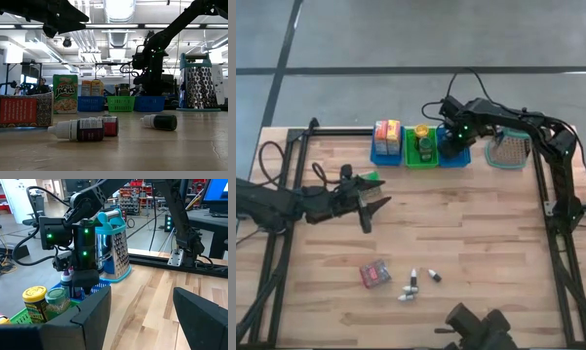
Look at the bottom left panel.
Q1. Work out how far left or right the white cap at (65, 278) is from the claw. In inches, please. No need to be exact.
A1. 7 inches to the left.

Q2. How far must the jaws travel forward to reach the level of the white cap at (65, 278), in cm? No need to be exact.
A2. 29 centimetres.

